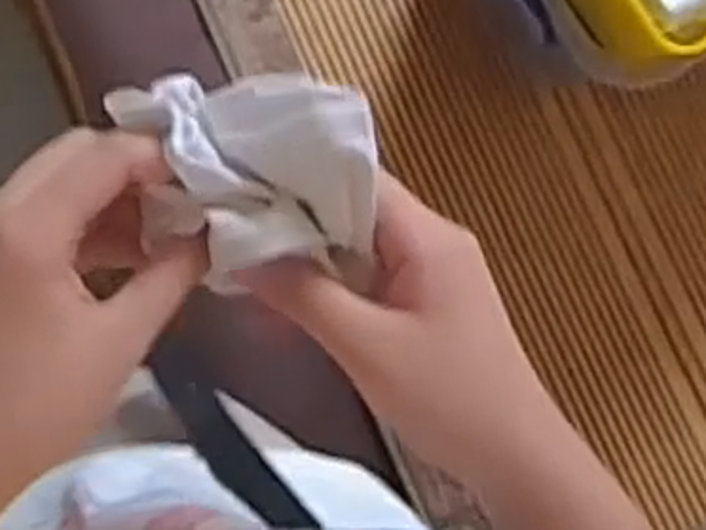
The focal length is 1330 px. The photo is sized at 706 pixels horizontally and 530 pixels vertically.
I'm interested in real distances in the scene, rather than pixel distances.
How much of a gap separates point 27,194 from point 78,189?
0.058 ft

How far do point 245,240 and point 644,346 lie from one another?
604 millimetres

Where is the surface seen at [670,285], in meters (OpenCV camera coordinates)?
(0.233, 0.014, 1.007)

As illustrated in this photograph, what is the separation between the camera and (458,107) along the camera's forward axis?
3.287 ft

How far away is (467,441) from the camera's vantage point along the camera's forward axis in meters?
0.450

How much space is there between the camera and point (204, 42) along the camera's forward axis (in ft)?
3.138

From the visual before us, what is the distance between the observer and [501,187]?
1.004m

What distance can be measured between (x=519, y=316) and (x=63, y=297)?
0.618 metres

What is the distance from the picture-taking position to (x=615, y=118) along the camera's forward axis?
1.016 m

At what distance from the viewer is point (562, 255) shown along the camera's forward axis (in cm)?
100.4

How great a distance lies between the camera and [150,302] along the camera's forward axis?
446mm

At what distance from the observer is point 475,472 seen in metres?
0.449

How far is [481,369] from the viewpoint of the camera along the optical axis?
1.496 ft

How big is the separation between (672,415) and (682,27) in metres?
0.329

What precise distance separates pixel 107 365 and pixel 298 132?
100 mm

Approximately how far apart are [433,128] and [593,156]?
0.397 ft

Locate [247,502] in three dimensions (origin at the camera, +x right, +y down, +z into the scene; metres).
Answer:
(-0.049, 0.110, 0.624)

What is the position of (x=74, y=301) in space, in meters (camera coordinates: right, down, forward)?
(-0.091, 0.012, 0.429)
